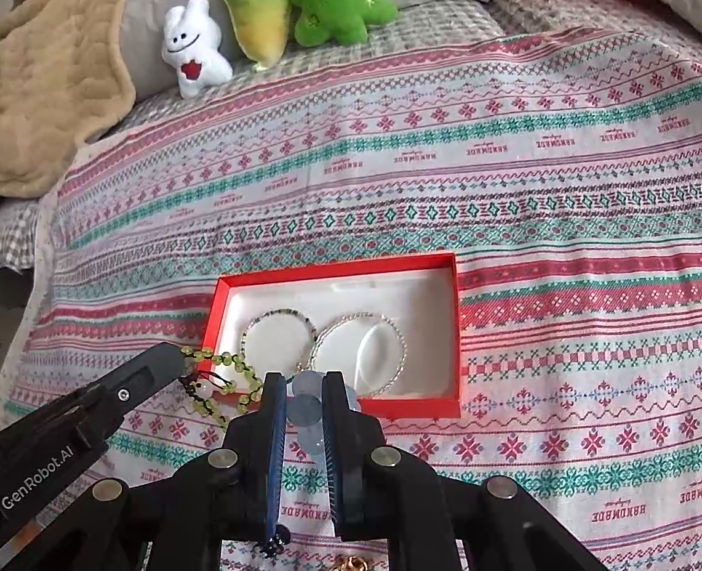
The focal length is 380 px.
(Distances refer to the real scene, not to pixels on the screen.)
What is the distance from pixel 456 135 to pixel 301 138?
168 millimetres

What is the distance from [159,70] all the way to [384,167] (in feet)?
1.934

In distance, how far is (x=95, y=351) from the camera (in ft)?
1.143

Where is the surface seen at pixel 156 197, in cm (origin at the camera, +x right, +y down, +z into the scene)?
(-25.9, -12.0, 45.2)

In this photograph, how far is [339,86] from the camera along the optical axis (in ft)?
1.292

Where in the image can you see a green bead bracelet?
(228, 359)

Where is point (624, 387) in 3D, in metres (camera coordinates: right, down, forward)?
(0.185, 0.066, 0.198)

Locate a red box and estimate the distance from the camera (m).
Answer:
(443,267), 0.241 m

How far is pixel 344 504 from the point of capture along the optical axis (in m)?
0.067

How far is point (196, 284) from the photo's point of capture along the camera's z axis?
1.122 ft

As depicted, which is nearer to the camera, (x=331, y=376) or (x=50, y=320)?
(x=331, y=376)

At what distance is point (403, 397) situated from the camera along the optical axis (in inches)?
8.43

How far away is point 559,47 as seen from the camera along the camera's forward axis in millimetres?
307

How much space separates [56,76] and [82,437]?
0.991m

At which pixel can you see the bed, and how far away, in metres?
[563,181], 0.291 metres

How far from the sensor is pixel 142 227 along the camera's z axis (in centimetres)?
44.3

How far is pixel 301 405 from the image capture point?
112 millimetres

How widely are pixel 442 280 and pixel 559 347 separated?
94 mm

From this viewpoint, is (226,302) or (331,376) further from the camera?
(226,302)

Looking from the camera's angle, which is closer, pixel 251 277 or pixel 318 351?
pixel 318 351
